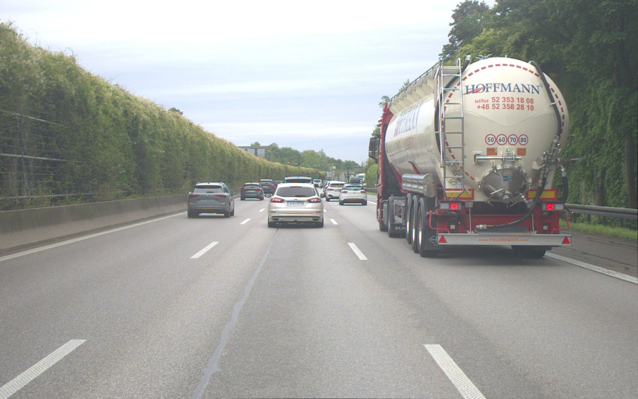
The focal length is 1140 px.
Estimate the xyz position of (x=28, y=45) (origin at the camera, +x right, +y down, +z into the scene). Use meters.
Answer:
(-6.63, -3.42, 26.16)

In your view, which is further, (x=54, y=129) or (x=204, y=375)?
(x=54, y=129)

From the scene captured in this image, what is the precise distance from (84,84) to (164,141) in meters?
17.6

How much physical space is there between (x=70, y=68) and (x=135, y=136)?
35.1 ft

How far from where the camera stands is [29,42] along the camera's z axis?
26399 millimetres

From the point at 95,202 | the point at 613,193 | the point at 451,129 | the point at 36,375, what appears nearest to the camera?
the point at 36,375

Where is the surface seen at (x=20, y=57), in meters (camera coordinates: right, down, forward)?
(-6.67, -3.08, 25.61)

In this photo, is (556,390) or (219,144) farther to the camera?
(219,144)

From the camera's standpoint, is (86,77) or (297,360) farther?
(86,77)

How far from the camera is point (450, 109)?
19707mm

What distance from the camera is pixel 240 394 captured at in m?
8.09

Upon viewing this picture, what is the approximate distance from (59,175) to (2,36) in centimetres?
638

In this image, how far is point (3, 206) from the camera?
23.8 meters

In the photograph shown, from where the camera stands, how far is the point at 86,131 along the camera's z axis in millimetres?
33624

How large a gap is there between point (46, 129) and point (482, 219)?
14.9m

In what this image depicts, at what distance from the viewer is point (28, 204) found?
86.3 feet

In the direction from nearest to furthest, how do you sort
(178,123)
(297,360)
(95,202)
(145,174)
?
(297,360) → (95,202) → (145,174) → (178,123)

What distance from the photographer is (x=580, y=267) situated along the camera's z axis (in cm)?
2008

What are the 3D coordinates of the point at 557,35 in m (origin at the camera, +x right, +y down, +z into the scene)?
(8.92, -5.88, 42.12)

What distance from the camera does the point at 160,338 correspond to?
35.6 feet

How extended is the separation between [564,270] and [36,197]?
13035 mm

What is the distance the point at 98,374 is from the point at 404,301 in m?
6.26

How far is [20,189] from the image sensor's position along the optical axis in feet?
85.5
